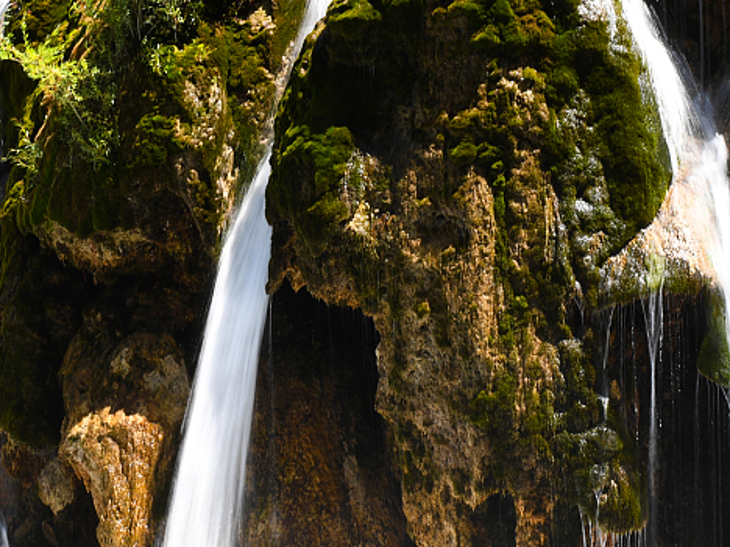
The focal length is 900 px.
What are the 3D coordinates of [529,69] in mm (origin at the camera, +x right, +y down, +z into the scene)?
(1079, -1354, 5813)

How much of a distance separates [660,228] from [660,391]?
1.05 m

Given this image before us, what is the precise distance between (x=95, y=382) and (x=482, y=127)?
12.0 ft

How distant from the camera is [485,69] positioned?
230 inches

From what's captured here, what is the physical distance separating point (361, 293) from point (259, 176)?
5.54ft

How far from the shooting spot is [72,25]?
8.28 metres

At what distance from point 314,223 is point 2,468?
4263mm

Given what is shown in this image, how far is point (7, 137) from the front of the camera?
29.6 feet

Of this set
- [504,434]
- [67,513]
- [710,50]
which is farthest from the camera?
[67,513]

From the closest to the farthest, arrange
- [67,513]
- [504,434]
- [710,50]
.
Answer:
1. [504,434]
2. [710,50]
3. [67,513]

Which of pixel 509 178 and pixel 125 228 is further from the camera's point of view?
pixel 125 228

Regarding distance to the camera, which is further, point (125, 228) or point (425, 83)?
point (125, 228)

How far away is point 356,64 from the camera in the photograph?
6173mm

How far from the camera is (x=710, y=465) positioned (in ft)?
20.4

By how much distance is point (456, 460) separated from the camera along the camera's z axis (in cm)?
575

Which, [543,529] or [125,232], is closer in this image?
[543,529]

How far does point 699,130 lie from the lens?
6348mm

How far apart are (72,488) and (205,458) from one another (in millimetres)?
1731

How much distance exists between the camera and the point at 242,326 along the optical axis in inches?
264

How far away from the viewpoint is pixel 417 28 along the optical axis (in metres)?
6.03

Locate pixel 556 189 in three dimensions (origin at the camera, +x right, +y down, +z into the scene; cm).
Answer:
(121, -55, 570)

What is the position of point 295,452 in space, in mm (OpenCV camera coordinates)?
(-500, 1245, 6646)

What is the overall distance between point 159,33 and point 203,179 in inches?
52.6
